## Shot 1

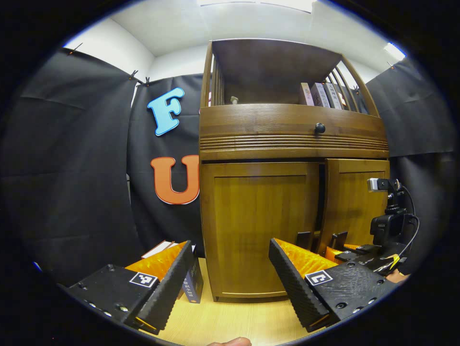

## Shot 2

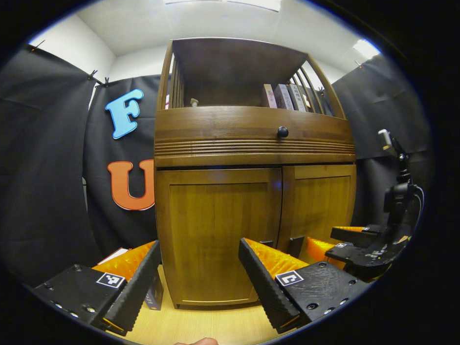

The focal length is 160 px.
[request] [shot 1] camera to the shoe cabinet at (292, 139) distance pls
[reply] The camera sees the shoe cabinet at (292, 139) at a depth of 312 millimeters.
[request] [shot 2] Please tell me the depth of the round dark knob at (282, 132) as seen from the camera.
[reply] From where the picture was taken, the round dark knob at (282, 132) is about 328 millimeters away.
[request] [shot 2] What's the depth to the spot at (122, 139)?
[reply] Seen from the camera, the spot at (122, 139) lies at a depth of 668 millimeters.
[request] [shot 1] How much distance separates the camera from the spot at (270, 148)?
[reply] The distance from the camera to the spot at (270, 148) is 314 millimeters.
